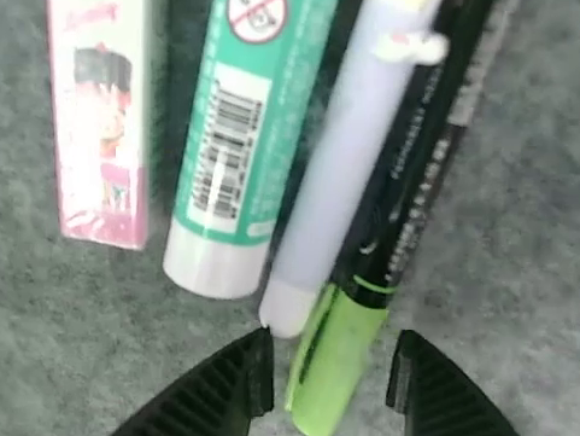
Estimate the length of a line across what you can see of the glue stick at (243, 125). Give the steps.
Physical span ≈ 2.0 cm
Edge pixels: (192, 111), (298, 141)
Apparent span = √((298 - 192)² + (141 - 111)²) = 110 px
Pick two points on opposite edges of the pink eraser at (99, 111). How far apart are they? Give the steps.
Physical span ≈ 1.7 cm
Edge pixels: (52, 111), (147, 111)
Apparent span = 147 - 52 = 95 px
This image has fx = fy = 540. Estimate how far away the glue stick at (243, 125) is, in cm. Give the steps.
Distance = focal length · physical span / apparent span = 540 · 2.0 / 110 = 9.8 cm
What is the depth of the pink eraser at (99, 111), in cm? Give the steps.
Distance = focal length · physical span / apparent span = 540 · 1.7 / 95 = 9.7 cm
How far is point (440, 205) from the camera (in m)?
0.119
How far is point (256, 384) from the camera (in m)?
0.121
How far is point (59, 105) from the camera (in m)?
0.100
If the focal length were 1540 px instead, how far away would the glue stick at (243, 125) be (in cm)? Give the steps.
Distance = focal length · physical span / apparent span = 1540 · 2.0 / 110 = 28.0 cm
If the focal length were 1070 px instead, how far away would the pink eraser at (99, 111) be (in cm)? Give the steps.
Distance = focal length · physical span / apparent span = 1070 · 1.7 / 95 = 19.1 cm
